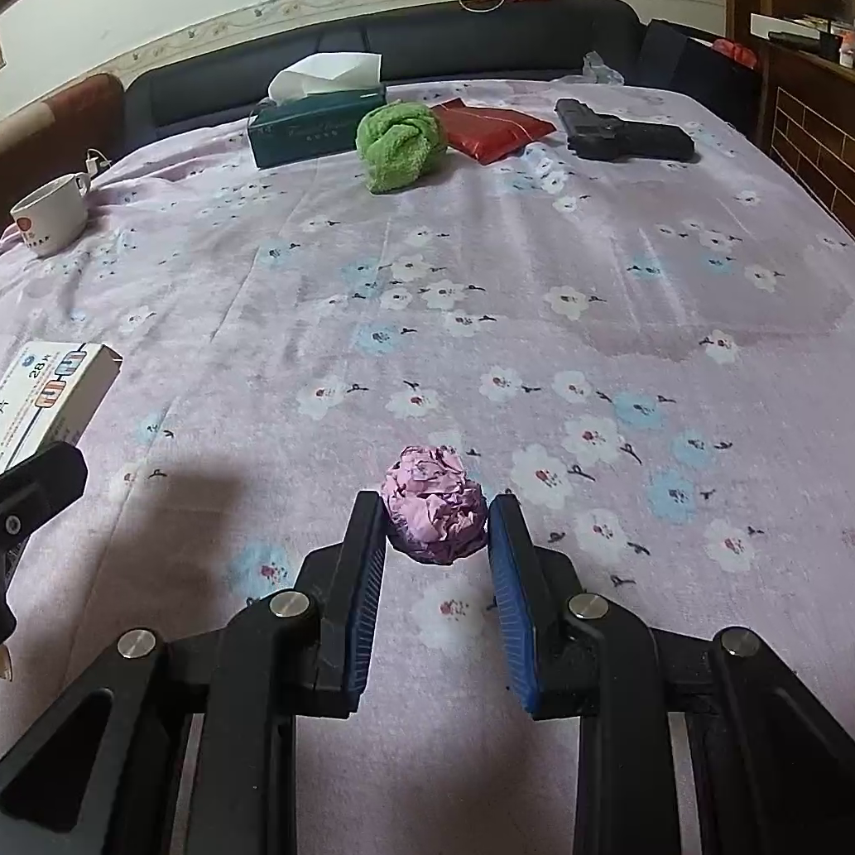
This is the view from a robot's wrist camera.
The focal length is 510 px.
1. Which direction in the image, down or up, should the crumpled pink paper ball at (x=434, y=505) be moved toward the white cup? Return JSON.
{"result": "up"}
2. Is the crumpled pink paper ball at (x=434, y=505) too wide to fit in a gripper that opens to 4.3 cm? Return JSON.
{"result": false}
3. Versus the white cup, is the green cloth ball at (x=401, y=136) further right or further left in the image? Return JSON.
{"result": "right"}
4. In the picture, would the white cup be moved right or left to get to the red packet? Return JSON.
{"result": "right"}
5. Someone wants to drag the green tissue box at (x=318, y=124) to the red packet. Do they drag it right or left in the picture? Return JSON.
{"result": "right"}
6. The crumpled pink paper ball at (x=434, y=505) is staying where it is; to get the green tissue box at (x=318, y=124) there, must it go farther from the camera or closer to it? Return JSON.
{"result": "closer"}
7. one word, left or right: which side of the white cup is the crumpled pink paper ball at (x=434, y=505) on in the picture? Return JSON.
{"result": "right"}
